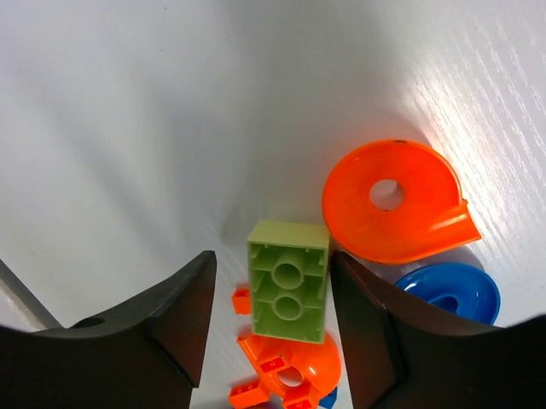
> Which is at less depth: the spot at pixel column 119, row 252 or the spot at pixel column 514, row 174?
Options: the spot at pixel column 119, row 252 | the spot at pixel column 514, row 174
the spot at pixel column 514, row 174
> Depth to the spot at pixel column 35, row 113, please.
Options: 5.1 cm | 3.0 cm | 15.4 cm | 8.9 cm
15.4 cm
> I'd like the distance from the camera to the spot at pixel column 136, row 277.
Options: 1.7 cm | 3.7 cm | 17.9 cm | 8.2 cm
17.9 cm
